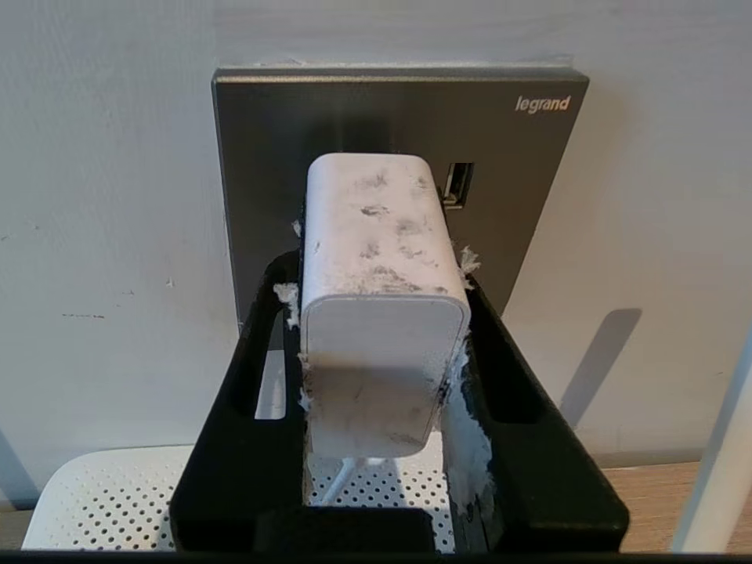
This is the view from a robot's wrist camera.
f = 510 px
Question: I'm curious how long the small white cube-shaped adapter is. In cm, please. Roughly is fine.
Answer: 7

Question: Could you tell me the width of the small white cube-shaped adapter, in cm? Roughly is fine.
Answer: 3

